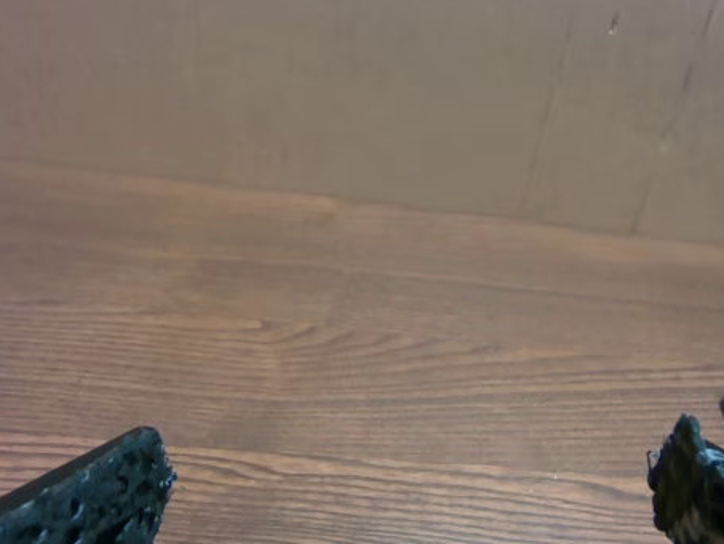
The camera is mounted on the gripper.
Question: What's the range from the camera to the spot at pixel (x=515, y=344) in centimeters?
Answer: 40.4 centimeters

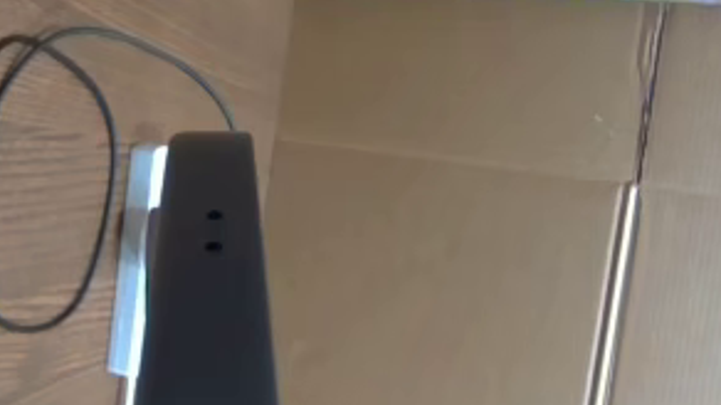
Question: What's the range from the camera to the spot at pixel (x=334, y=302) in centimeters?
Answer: 105.7 centimeters

